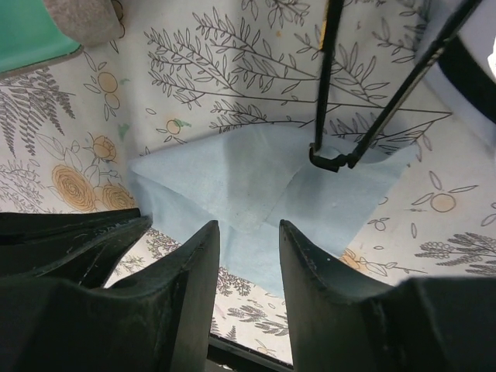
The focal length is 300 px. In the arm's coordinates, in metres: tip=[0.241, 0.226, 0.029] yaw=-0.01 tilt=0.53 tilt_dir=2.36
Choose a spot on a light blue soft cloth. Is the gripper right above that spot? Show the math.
Light blue soft cloth: pixel (249, 178)
Spot straight below the gripper: (260, 210)
Error right in the picture: about -0.006 m
Error up in the picture: about 0.018 m
Picture right, in the arm's axes = (cos(yaw), sin(yaw)) = (cos(-0.01), sin(-0.01)) = (1.000, -0.010)
Picture up, in the arm's axes = (-sin(yaw), cos(yaw)) = (0.010, 1.000)
Move = error right * picture right + error up * picture up = -0.006 * (1.000, -0.010) + 0.018 * (0.010, 1.000) = (-0.006, 0.018) m
Goal = tip + move = (0.241, 0.226) + (-0.006, 0.018) = (0.235, 0.244) m
Length of the move = sqrt((-0.006)^2 + 0.018^2) = 0.019 m
Lined up (within 0.02 m)? 0.019 < 0.02, so yes
